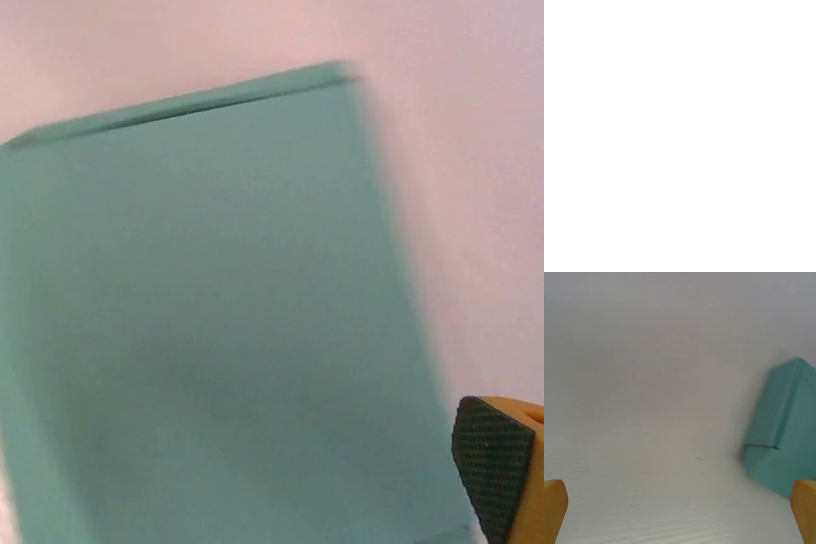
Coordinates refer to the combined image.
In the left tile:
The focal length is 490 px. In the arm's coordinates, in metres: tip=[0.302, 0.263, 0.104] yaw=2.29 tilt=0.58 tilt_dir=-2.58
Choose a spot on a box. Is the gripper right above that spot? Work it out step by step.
Box: pixel (188, 319)
Going straight down, the gripper lands at: (195, 370)
Error right in the picture ~ -0.003 m
Error up in the picture ~ 0.018 m
Picture right, in the arm's axes = (cos(yaw), sin(yaw)) = (cos(2.29), sin(2.29)) = (-0.659, 0.752)
Picture up, in the arm's axes = (-sin(yaw), cos(yaw)) = (-0.752, -0.659)
Move = error right * picture right + error up * picture up = -0.003 * (-0.659, 0.752) + 0.018 * (-0.752, -0.659) = (-0.012, -0.014) m
New position = tip + move = (0.302, 0.263) + (-0.012, -0.014) = (0.290, 0.249) m
Distance to move = sqrt((-0.012)**2 + (-0.014)**2) = 0.018 m
Lined up (within 0.02 m)? 0.018 < 0.02, so yes
